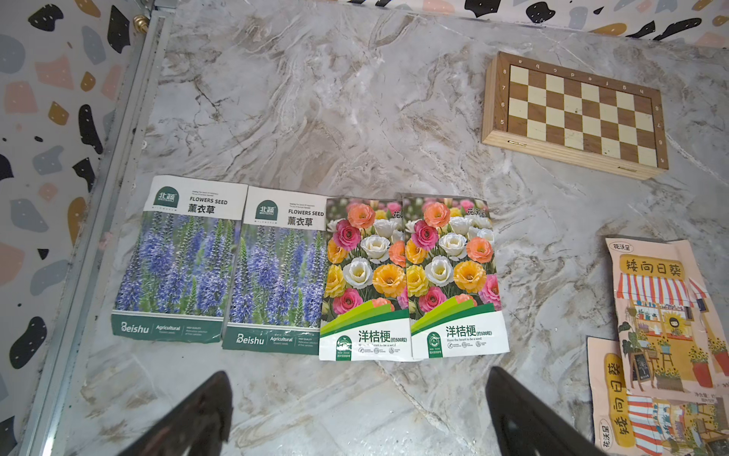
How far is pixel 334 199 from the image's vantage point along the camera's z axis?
0.32m

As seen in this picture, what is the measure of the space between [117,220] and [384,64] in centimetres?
39.3

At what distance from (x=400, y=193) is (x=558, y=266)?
0.704 feet

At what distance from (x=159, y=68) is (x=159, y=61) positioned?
0.01 meters

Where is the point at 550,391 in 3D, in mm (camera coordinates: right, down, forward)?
(213, 160, 285)

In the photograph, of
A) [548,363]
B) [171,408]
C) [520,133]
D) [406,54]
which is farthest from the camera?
[406,54]

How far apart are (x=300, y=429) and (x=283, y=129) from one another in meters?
0.33

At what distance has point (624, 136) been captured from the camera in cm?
34.1

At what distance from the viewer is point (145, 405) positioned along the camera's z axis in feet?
0.82

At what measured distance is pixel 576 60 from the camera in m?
0.41

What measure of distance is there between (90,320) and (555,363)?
20.20 inches

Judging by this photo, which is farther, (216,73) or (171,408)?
(216,73)

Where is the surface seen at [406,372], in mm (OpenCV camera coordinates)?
(51, 138, 279)

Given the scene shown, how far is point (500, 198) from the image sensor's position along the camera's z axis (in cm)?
33.7

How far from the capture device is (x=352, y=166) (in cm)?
33.1

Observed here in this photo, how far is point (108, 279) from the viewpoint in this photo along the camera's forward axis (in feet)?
0.92

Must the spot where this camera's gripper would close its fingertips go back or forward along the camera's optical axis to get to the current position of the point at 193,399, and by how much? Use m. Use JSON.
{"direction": "back", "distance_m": 0.017}

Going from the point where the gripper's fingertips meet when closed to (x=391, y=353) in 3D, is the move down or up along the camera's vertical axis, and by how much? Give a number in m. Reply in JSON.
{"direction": "down", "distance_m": 0.066}

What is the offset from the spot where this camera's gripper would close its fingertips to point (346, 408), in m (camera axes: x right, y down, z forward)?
(-0.015, 0.115, 0.170)

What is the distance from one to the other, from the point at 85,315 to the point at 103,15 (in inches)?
14.62

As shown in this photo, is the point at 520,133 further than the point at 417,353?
Yes

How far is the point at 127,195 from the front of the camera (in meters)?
0.30

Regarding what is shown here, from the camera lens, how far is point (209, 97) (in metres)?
0.34

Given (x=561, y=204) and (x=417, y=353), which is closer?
(x=417, y=353)

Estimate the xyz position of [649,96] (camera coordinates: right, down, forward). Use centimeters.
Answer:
(40.8, -18.8, 36.2)

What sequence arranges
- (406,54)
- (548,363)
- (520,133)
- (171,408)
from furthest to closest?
(406,54), (520,133), (548,363), (171,408)

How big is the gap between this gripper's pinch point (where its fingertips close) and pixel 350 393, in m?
0.20
